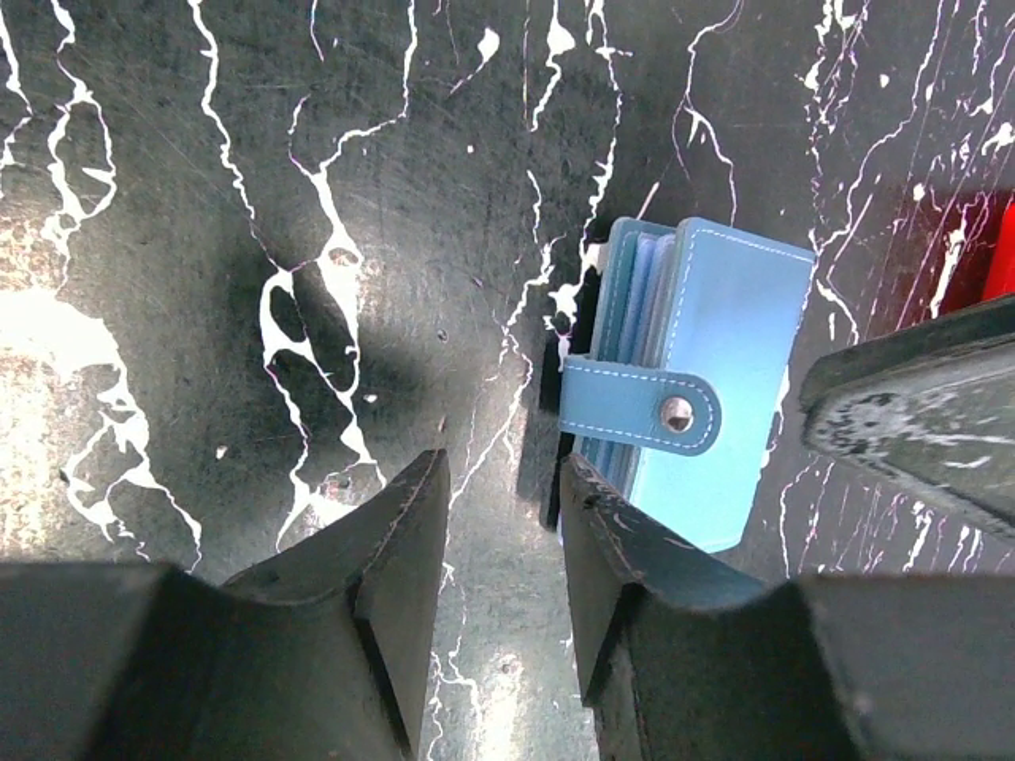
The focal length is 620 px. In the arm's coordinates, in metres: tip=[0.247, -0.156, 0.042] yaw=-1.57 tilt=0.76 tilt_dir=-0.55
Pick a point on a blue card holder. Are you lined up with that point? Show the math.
Blue card holder: pixel (714, 397)
Where the gripper would land if lowered vertically: (450, 428)
Error right in the image: about 0.054 m
Error up in the image: about 0.014 m
Image right, in the arm's axes = (cos(yaw), sin(yaw)) = (cos(-1.57), sin(-1.57)) = (0.001, -1.000)
Image up, in the arm's axes = (-sin(yaw), cos(yaw)) = (1.000, 0.001)
Move = error right * image right + error up * image up = 0.054 * (0.001, -1.000) + 0.014 * (1.000, 0.001) = (0.014, -0.054) m
New position = tip + move = (0.247, -0.156) + (0.014, -0.054) = (0.261, -0.210) m
Length of the move = sqrt(0.014^2 + (-0.054)^2) = 0.056 m
Lined up (within 0.02 m)? 0.056 >= 0.02, so no
